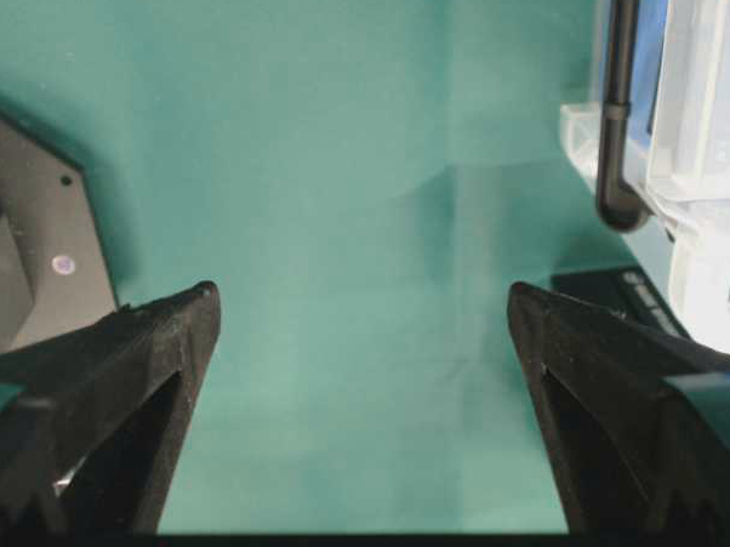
[INFO] distance the surface at (408, 212) to the surface at (614, 201) (cm): 13
[INFO] depth to the surface at (408, 212) (cm): 40
[INFO] far object the surface at (709, 298) vs the surface at (52, 74): surface at (52, 74)
[INFO] the surface at (614, 201)/the surface at (233, 56) farther from lens: surface at (233, 56)
[INFO] d(the surface at (711, 357), the surface at (52, 74)) (cm): 33
[INFO] the surface at (711, 357) depth (cm): 11
[INFO] point-to-point distance the surface at (183, 86)–the surface at (709, 298) (cm): 25
